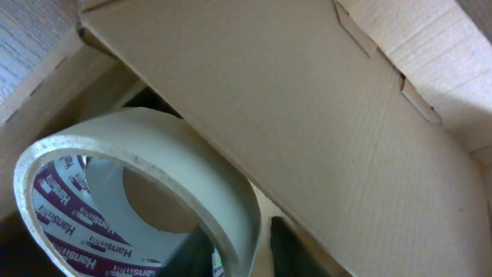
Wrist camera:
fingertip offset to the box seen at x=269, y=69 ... right: 1cm / up: 6cm / forward: 2cm
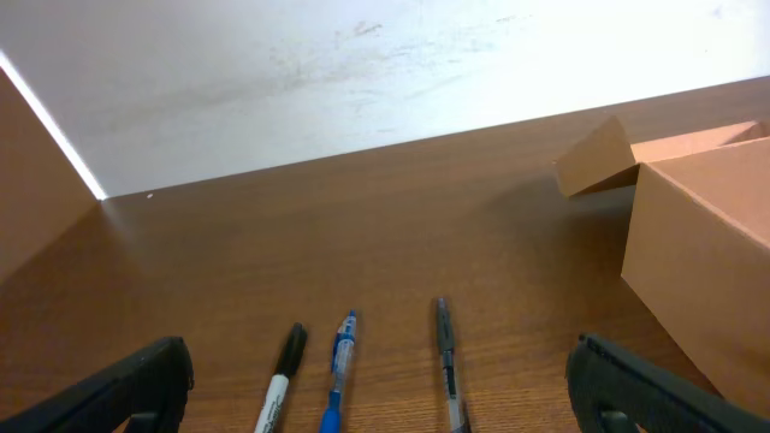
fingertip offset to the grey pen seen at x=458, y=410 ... right: 5cm / down: 14cm / forward: 9cm
